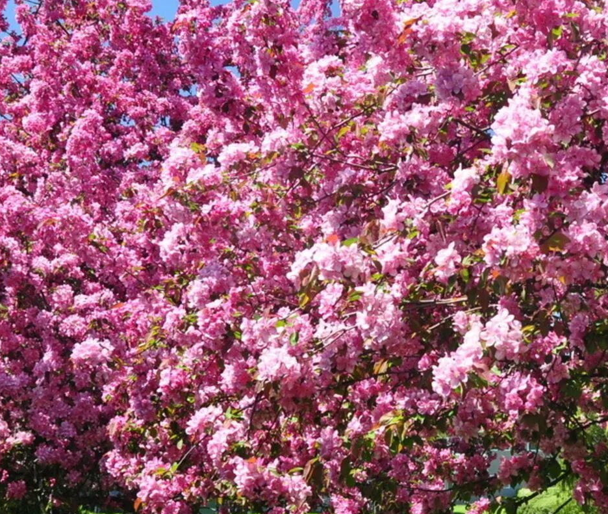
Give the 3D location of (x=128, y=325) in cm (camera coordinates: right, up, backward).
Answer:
(-145, -57, -771)

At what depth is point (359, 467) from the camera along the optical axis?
20.2 feet

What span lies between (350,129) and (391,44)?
2.32ft

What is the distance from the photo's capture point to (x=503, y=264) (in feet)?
12.9

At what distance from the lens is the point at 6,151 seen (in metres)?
9.26

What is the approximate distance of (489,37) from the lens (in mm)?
4701

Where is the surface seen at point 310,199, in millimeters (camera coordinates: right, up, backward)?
(37, 358, -5892)

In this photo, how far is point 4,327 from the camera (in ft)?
26.4

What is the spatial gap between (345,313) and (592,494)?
7.79ft

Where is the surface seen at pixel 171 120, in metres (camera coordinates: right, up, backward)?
(-1.46, 1.49, -10.34)

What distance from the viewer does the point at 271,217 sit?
603 centimetres

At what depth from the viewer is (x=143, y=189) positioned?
7834mm

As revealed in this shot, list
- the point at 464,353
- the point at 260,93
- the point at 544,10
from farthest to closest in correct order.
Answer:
the point at 260,93
the point at 544,10
the point at 464,353

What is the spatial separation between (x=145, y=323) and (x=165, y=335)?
2.49 ft

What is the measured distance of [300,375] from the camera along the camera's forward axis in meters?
4.66

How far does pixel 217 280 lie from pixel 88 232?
2484 millimetres

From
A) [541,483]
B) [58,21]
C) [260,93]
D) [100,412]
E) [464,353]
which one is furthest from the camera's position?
[58,21]

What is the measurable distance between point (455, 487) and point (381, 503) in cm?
106

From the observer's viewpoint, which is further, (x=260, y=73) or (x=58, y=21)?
(x=58, y=21)

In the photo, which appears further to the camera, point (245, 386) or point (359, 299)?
point (245, 386)

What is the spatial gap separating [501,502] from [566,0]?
291 cm

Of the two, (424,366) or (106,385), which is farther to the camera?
(106,385)

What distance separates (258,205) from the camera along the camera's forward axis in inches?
236
